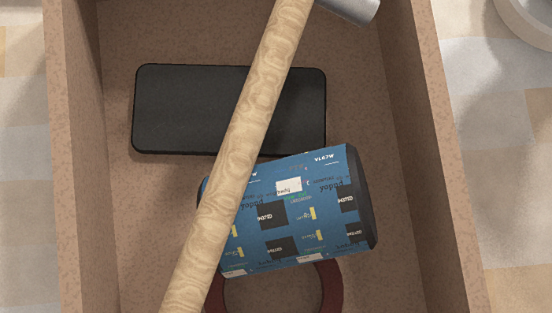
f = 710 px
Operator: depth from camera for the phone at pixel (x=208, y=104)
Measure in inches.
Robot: From the lens, the phone at pixel (x=208, y=104) is about 22.6 in away.
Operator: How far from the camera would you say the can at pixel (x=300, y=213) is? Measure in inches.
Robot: From where the picture was taken, the can at pixel (x=300, y=213) is about 17.8 in away.
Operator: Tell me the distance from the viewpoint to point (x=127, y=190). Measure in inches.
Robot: From the lens, point (x=127, y=190) is about 22.2 in away.
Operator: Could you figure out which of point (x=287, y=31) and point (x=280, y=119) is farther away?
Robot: Of point (x=287, y=31) and point (x=280, y=119), the one with the larger depth is point (x=280, y=119).
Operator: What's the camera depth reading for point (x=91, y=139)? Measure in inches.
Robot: Point (x=91, y=139) sits 20.3 in from the camera.
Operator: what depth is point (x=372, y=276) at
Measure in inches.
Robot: Measured from the camera, point (x=372, y=276) is 21.8 in away.
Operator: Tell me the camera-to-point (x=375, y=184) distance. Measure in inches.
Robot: From the lens, point (x=375, y=184) is about 22.4 in away.
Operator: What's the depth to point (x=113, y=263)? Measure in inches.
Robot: Measured from the camera, point (x=113, y=263) is 21.2 in away.
